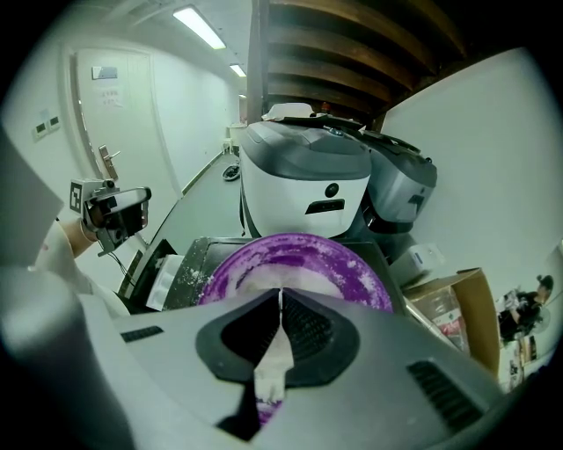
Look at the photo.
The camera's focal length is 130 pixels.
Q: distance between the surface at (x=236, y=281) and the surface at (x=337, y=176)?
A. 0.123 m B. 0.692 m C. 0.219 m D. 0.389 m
D
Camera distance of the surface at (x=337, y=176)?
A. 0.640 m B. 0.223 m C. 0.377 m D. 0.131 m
C
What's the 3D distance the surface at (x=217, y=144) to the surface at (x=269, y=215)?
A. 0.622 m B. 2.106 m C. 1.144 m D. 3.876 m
D
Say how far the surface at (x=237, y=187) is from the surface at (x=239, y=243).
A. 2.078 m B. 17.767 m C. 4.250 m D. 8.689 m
A
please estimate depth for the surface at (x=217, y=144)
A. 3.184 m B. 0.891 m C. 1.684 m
A
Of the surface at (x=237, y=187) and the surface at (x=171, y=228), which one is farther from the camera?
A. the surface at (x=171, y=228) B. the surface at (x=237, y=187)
B
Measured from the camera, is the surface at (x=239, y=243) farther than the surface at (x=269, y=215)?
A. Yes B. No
B
